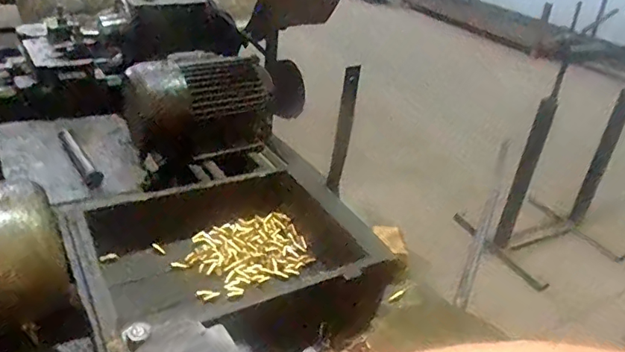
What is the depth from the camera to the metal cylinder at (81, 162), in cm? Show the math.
Opposite edges: (58, 134), (99, 186)
Real span parallel to the image plane: about 11.7 cm
Span in pixels = sqrt((99 - 58)^2 + (186 - 134)^2) = 66 px
Focal length: about 500 px
Depth = focal length * real span / span in pixels = 500 * 11.7 / 66 = 88.6 cm
